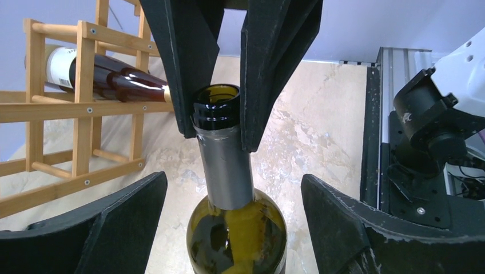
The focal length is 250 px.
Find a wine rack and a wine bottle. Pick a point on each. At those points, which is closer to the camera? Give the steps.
Wine rack: pixel (34, 105), depth ~ 27.2 cm
Wine bottle: pixel (236, 228), depth ~ 14.3 cm
Comparison: 14.3 < 27.2
Answer: wine bottle
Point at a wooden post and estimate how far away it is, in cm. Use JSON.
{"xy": [36, 39], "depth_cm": 35.5}
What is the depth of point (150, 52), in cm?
42.1
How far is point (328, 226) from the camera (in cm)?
10.2
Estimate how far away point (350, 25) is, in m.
0.53
